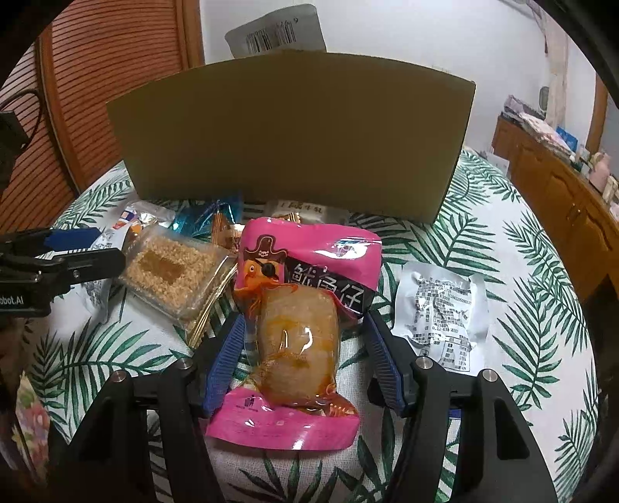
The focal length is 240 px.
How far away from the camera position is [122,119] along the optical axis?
5.72 inches

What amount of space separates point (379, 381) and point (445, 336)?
0.154 ft

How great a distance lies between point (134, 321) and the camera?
4.91 inches

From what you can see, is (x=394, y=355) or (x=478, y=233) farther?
(x=478, y=233)

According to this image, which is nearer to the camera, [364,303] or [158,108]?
[364,303]

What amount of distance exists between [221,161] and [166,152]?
5.9 centimetres

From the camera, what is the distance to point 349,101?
0.404 ft

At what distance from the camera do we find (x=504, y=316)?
12.0cm

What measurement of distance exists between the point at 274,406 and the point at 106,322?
13.7cm

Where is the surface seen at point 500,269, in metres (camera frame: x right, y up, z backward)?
(0.165, -0.010, -0.148)

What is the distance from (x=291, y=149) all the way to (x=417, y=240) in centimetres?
11.7

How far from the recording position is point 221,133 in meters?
0.154

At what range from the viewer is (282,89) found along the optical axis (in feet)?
0.404

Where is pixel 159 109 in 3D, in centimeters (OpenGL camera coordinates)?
(-11.5, 11.9, -13.8)

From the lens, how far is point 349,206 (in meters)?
0.188

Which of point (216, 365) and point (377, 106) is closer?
point (216, 365)

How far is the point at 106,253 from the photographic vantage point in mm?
114

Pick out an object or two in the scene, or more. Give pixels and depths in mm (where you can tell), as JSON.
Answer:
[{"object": "grey pouch", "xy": [279, 30]}, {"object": "pink squid snack pack", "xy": [302, 309], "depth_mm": 98}, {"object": "silver pouch", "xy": [444, 309], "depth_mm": 110}]
